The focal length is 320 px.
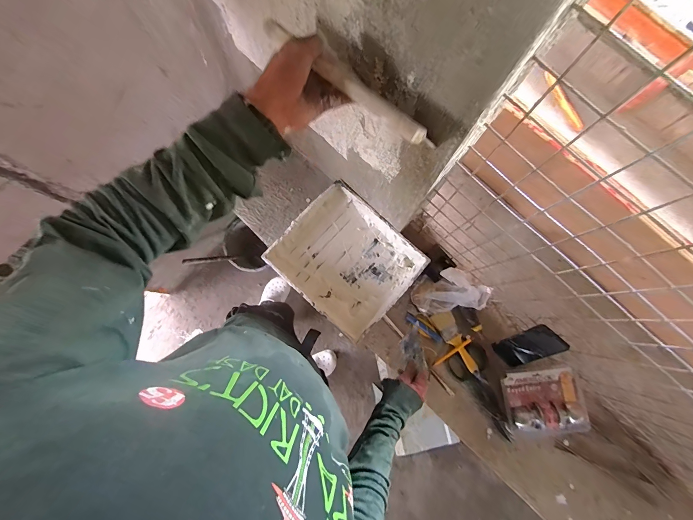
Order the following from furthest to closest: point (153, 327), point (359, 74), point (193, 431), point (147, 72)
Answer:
point (153, 327)
point (147, 72)
point (359, 74)
point (193, 431)

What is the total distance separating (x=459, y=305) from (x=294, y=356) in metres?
0.500

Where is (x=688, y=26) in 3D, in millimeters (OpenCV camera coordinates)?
(1537, -1049, 1423)

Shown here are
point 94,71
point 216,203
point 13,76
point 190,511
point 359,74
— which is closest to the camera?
point 190,511

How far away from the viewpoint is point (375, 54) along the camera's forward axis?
393 millimetres

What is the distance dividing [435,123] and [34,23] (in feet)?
2.018

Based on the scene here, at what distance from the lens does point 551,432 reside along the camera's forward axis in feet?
2.578

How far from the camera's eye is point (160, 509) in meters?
0.176

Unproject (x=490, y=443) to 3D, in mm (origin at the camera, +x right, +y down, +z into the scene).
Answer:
(371, 474, 819)

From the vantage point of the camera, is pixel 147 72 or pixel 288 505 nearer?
pixel 288 505

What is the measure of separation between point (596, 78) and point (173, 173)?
7.737ft

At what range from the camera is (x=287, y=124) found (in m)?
0.362

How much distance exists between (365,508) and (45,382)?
0.463 metres

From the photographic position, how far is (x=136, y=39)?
60.7 centimetres

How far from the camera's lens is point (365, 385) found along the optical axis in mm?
1476

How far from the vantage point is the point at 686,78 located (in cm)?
151.8

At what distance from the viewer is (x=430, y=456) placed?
4.664 feet

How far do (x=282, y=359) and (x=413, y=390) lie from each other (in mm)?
298

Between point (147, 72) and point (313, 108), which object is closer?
point (313, 108)

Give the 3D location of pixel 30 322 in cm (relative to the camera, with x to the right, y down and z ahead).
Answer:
(-21.3, 4.2, 21.4)

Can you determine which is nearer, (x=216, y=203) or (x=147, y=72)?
(x=216, y=203)

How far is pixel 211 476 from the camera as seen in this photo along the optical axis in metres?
0.210

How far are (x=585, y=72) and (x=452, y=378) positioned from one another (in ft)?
6.531
